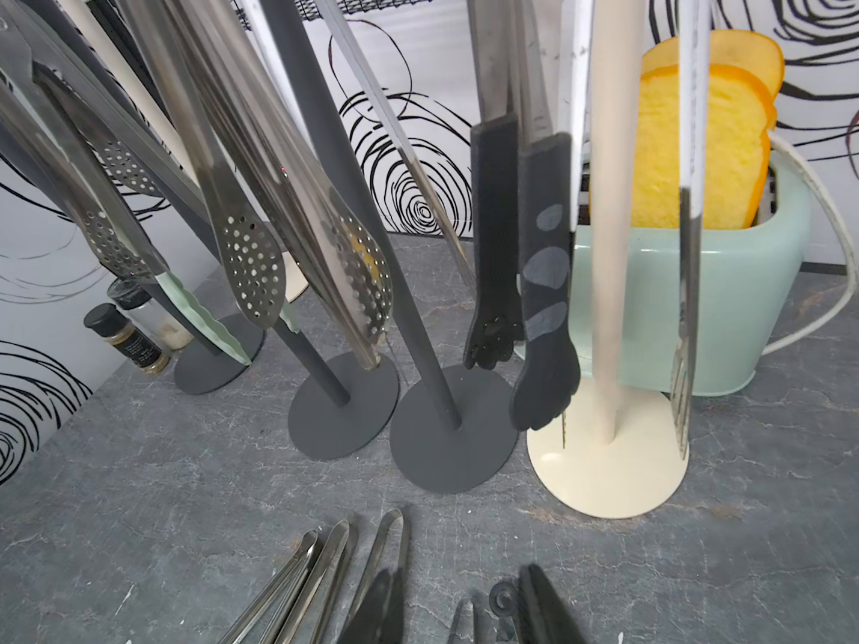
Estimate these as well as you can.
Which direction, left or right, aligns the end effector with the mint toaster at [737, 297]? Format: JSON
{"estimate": "right"}
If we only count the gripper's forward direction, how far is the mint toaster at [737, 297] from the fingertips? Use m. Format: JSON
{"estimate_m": 0.206}
